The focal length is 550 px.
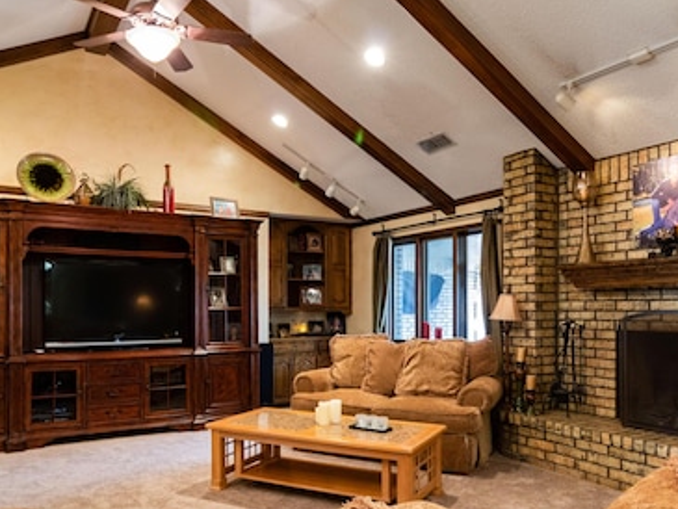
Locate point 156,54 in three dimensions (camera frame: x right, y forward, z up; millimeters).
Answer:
(-1114, 3499, 1205)

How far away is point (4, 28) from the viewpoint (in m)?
4.79

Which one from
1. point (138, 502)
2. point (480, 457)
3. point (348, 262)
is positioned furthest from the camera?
point (348, 262)

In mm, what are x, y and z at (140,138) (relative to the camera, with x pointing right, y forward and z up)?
(-2083, 5906, 1191)

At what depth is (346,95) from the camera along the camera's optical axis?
5.02m

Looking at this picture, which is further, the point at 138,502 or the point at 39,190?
the point at 39,190

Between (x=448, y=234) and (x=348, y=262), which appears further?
(x=348, y=262)

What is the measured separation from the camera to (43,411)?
4.74 meters

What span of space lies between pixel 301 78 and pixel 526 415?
3457 mm

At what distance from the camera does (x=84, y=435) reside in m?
4.93

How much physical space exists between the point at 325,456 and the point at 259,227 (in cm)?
290

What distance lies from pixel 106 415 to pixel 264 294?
215cm

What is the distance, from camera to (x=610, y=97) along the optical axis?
385cm

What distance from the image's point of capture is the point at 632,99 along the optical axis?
3.78m

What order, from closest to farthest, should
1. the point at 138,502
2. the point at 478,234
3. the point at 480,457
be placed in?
the point at 138,502 < the point at 480,457 < the point at 478,234

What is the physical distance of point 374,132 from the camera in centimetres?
535

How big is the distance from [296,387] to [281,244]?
251 cm

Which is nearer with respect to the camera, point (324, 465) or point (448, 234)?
point (324, 465)

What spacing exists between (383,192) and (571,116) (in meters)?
2.46

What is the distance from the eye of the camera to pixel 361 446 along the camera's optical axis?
9.83ft

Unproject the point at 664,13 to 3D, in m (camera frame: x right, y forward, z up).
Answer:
(1.79, 3.16, 1.31)

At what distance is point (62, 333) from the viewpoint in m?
4.98

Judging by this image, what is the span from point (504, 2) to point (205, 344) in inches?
156
